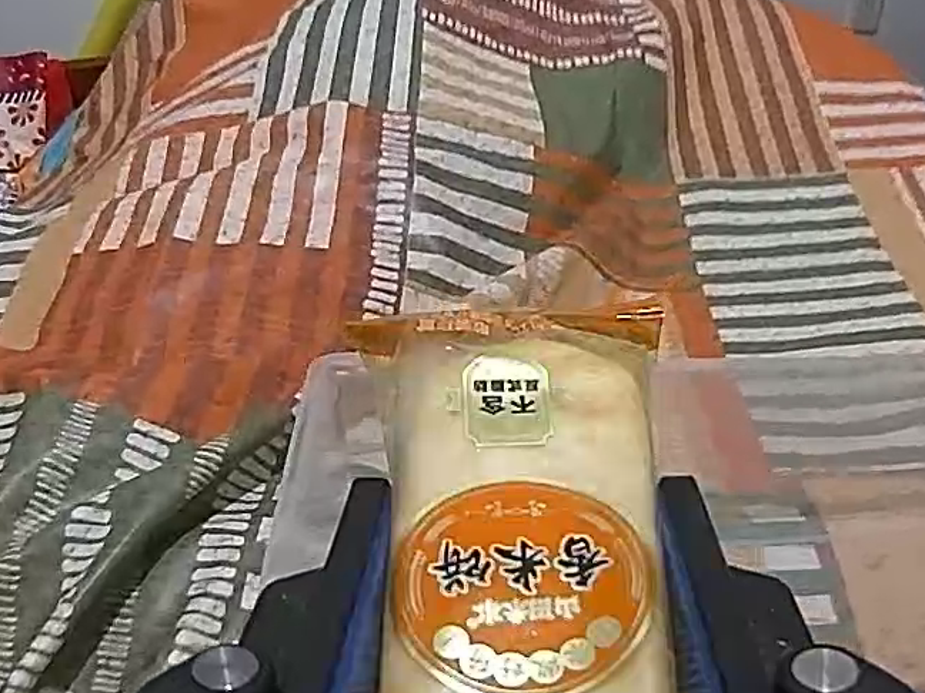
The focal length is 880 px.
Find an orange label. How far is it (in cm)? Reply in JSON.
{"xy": [524, 585], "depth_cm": 9.6}
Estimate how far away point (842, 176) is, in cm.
57.9
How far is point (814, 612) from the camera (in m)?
0.264
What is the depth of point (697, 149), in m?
0.607
